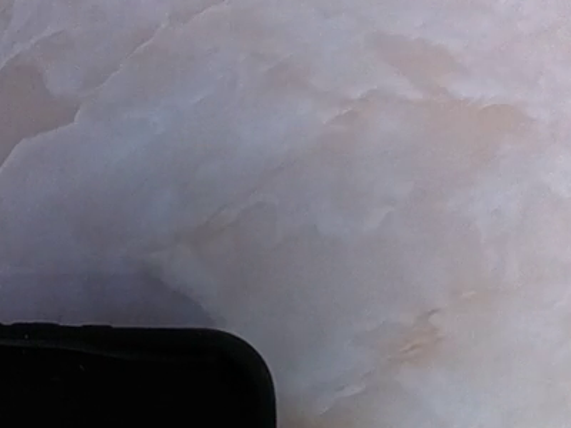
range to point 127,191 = 12.0 centimeters.
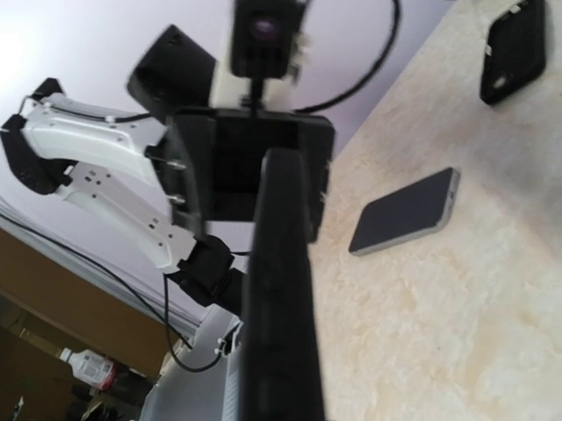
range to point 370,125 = 71.2 centimeters.
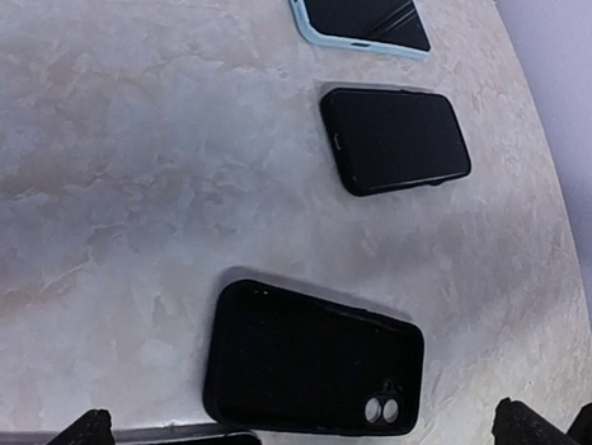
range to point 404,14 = 36.6 centimeters.
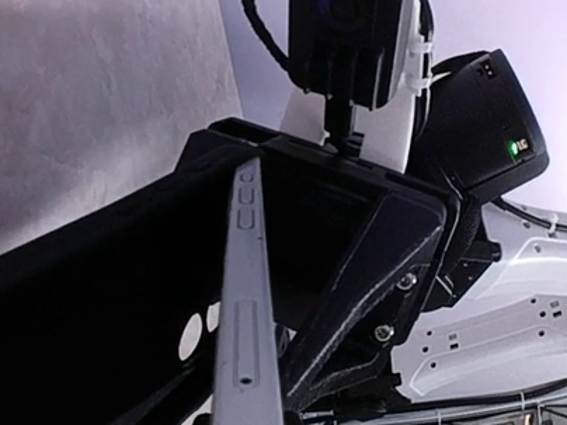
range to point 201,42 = 46.1 centimeters.
